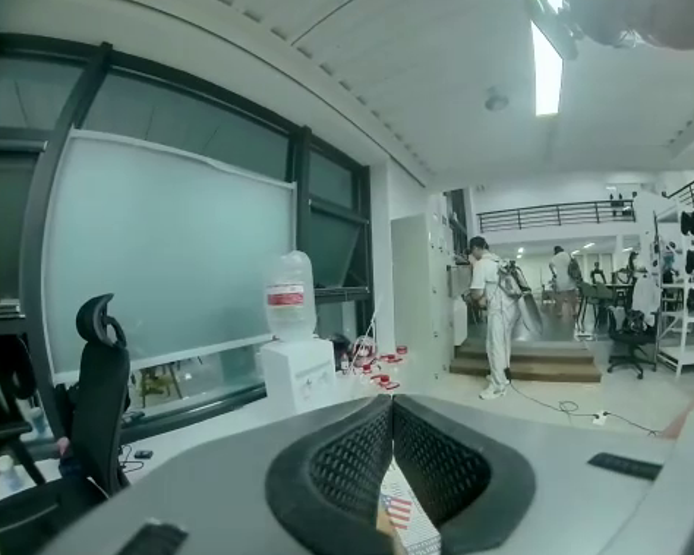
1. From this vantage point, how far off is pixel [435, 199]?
Its depth is about 351.5 cm.
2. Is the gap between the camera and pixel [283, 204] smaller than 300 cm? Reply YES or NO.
YES
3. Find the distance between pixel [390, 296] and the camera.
Estimated at 224.3 cm.
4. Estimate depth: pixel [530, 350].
Approximately 204.2 cm.
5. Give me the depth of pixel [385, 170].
235.2 cm or so.
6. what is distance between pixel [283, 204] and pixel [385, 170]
roughly 126.6 cm
